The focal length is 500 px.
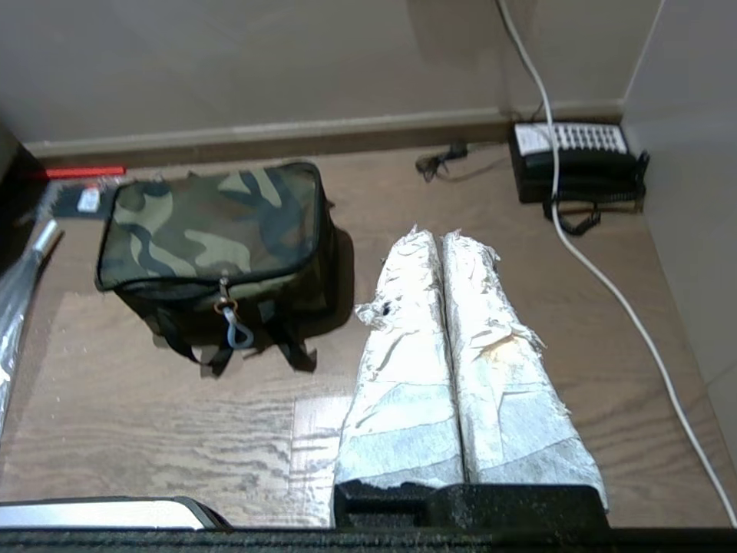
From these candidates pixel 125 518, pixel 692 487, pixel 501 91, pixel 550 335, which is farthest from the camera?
pixel 501 91

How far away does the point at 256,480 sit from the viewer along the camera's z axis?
0.700 metres

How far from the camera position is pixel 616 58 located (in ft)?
2.705

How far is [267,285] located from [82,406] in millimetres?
379

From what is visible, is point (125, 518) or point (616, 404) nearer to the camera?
point (125, 518)

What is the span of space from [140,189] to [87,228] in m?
0.295

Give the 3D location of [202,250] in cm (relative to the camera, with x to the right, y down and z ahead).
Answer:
(-22.9, -3.6, 69.5)

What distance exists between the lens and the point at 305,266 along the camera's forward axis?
2.234 feet

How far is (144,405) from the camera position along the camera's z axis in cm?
78.0

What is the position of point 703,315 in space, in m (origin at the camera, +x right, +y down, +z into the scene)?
(0.487, 0.057, 0.687)

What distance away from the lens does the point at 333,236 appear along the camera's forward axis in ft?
2.766

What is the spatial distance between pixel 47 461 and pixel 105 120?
605 mm

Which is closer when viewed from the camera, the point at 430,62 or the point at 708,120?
the point at 708,120

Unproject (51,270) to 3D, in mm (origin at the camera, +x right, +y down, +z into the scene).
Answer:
(-587, -10, 940)

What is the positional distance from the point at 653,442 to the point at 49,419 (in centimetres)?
89.9

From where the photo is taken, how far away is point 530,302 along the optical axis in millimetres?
792

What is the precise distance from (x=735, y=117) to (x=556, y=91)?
33.9cm

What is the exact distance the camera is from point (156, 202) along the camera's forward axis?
74.5 cm

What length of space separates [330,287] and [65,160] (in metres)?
0.656

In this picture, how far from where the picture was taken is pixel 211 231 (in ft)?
2.324

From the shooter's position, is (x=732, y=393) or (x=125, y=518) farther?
(x=732, y=393)

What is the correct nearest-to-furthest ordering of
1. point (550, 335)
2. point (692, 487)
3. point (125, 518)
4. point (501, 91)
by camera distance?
point (125, 518), point (692, 487), point (550, 335), point (501, 91)

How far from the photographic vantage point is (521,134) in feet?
2.962
